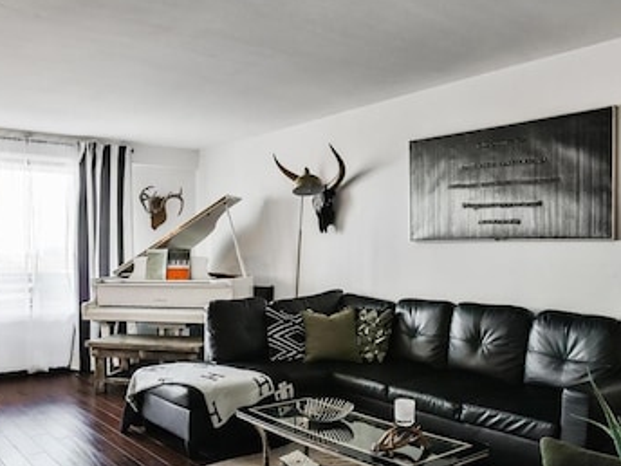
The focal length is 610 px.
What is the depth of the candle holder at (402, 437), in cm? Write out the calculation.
Opposite edges: (375, 444), (423, 436)
Physical span ~ 21.7 cm
Span in the image = sqrt((423 - 375)**2 + (444 - 436)**2) = 49 px
Distance = focal length * physical span / span in the image = 610 * 21.7 / 49 = 270.1 cm
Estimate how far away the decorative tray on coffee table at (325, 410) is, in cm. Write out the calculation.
Opposite edges: (296, 409), (353, 409)
Physical span ~ 30.4 cm
Span in the image = 353 - 296 = 57 px
Distance = focal length * physical span / span in the image = 610 * 30.4 / 57 = 325.3 cm
